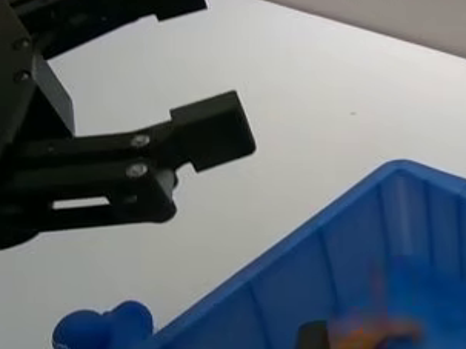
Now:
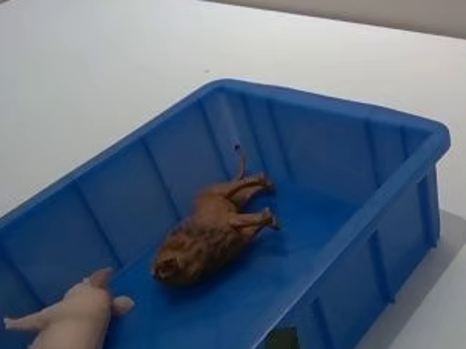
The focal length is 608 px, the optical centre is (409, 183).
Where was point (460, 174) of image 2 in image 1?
out of view
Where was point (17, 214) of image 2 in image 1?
[190, 318]
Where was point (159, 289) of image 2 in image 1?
out of view
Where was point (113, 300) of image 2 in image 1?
out of view
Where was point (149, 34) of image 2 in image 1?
[291, 59]
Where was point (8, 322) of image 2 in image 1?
out of view
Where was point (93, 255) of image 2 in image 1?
out of view
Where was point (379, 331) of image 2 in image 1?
out of view
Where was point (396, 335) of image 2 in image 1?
out of view
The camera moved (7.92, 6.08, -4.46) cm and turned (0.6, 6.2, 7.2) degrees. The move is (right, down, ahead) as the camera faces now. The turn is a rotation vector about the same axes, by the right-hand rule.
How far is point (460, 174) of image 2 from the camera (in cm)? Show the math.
In image 1: out of view, so can't triangulate
Estimated depth: about 40.6 cm
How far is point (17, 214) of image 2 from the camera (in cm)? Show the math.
In image 1: (190, 318)
Lens distortion: small
Corrected for the turn = (190, 318) rotated by (-0.6, -6.2, -7.2) degrees = (132, 363)
Shift in y = 363 - 214 = 149 px
Pixels from centre = 363 - 183 = 180 px
Depth = (focal length * move down - pixels from centre * move ahead) / shift = (608 * 6.08 - 180 * (-4.46)) / 149 = (3696.64 - (-802.8)) / 149 = 4499.44 / 149 = 30.2 cm
